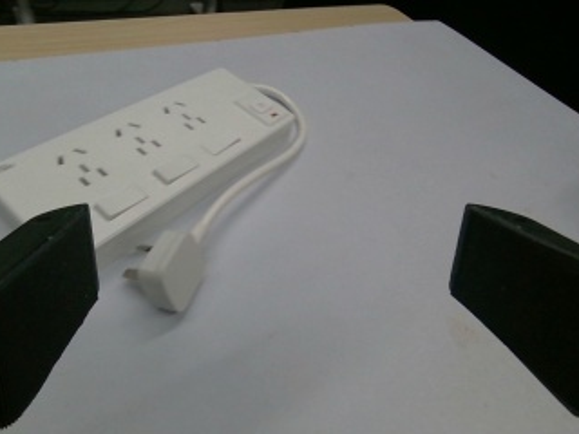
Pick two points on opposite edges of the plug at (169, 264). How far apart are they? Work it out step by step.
Real size ≈ 4.1 cm
Edges: (150, 300), (188, 233)
Size in pixels = √((188 − 150)² + (300 − 233)²) = 77 px
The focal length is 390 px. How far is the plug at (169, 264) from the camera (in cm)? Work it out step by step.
Distance = focal length × real size ÷ size in pixels = 390 × 4.1 ÷ 77 = 20.8 cm
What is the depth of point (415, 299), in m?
0.262
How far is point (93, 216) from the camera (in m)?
0.223
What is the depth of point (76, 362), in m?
0.195
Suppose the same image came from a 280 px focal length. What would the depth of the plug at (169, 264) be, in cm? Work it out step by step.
Distance = focal length × real size ÷ size in pixels = 280 × 4.1 ÷ 77 = 14.9 cm
